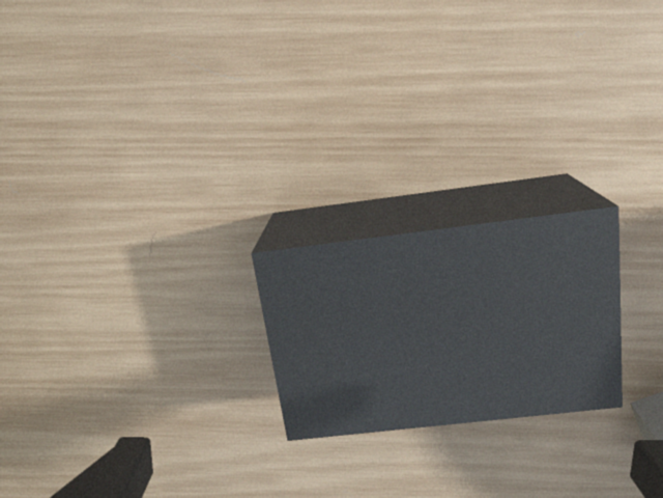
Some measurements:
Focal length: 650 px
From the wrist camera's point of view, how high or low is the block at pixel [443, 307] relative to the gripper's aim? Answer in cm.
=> 1.1 cm up.
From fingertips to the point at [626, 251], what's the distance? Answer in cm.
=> 12.0 cm.
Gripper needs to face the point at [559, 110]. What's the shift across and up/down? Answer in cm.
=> 5.5 cm to the right; 5.7 cm up.
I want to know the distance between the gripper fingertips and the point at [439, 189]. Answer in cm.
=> 9.9 cm.
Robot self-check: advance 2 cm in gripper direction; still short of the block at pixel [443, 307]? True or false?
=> True.
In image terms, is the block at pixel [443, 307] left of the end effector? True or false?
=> False.
